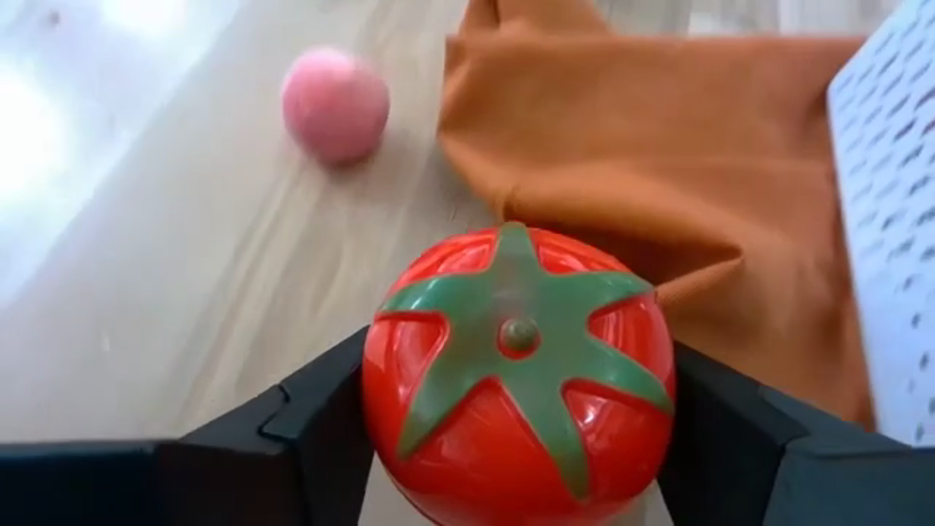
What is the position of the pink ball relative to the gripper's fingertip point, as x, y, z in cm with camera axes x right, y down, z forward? (-4.9, -6.7, 3.0)
